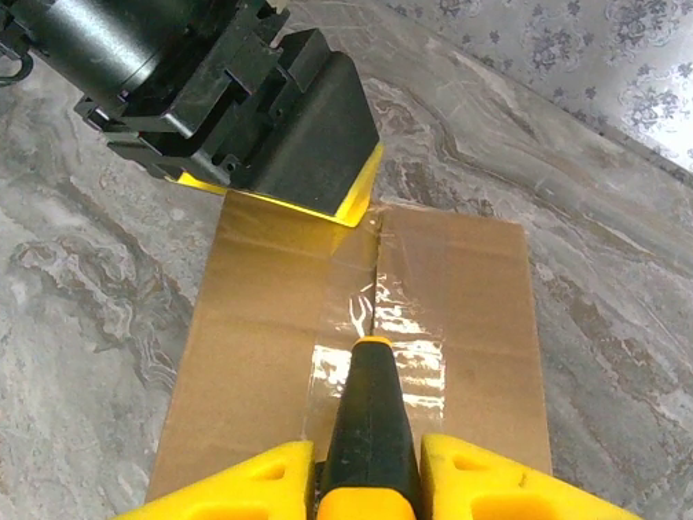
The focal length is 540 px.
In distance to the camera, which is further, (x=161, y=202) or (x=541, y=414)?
(x=161, y=202)

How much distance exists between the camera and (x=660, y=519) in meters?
0.344

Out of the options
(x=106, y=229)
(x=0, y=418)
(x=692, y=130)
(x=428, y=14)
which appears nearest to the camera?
(x=0, y=418)

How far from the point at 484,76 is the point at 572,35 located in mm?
90

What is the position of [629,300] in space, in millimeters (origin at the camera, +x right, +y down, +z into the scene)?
(232, 33, 433)

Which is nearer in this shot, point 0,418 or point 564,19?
point 0,418

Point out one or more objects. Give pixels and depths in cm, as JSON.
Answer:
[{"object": "express box", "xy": [242, 350], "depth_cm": 18.9}]

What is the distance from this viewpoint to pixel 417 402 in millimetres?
186

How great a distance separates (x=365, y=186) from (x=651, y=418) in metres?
0.311

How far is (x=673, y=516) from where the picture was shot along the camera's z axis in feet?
1.135

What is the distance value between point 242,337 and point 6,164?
323mm

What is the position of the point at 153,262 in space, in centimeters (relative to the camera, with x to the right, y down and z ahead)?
(-13.7, 0.2, 38.4)

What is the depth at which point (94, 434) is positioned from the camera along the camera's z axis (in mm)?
319

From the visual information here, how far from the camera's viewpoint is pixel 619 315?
1.389ft

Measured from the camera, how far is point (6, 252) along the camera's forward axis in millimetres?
370

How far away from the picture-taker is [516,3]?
52.9 centimetres

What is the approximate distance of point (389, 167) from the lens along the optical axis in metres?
0.466

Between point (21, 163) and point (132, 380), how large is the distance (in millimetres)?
199
